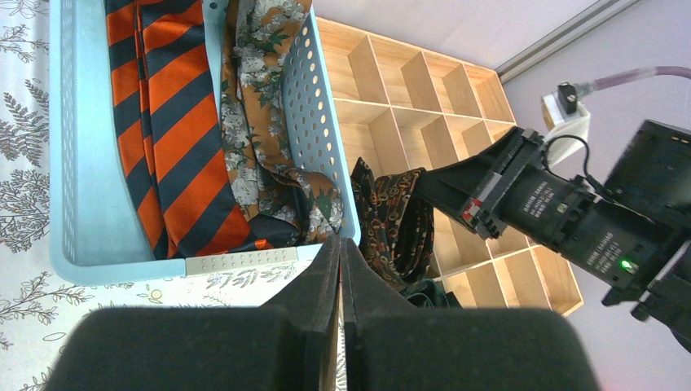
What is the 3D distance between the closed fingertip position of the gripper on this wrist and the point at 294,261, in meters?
0.12

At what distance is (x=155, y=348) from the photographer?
0.102 feet

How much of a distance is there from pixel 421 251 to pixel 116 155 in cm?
29.1

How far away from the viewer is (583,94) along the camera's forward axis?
12.41 inches

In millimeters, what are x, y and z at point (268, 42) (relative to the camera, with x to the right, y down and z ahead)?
(-76, -151, 336)

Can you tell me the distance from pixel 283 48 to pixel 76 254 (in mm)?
251

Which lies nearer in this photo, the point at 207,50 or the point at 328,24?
the point at 207,50

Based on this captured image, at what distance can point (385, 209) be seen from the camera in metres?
0.35

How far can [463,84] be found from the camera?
58.2 centimetres

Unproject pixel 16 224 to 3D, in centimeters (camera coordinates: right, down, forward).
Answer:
(-22.6, 1.7, 23.7)

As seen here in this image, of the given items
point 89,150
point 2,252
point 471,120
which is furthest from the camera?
point 471,120

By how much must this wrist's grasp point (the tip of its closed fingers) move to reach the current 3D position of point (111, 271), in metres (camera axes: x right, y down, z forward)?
(-0.132, 0.022, 0.047)

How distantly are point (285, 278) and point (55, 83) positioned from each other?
0.23 m

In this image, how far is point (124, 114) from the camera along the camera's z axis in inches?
11.69

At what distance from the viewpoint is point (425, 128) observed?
52.9cm

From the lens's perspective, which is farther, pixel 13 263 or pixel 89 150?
pixel 89 150

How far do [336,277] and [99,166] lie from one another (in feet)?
0.88

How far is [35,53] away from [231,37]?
6.41 inches

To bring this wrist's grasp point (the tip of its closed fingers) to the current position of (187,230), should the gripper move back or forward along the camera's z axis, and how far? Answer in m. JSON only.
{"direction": "forward", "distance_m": 0.126}

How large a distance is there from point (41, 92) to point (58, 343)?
0.19 metres

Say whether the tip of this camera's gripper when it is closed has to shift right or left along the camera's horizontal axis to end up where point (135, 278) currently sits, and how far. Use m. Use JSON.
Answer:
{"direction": "left", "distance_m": 0.121}

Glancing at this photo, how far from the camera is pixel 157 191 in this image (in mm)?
287

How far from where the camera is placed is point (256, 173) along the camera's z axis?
0.35 meters

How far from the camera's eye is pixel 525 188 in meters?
0.31

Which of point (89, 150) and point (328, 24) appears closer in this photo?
point (89, 150)

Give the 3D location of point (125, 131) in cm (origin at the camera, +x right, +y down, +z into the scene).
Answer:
(-18.8, -5.7, 29.3)

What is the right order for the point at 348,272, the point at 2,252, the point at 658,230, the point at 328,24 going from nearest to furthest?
the point at 348,272
the point at 2,252
the point at 658,230
the point at 328,24
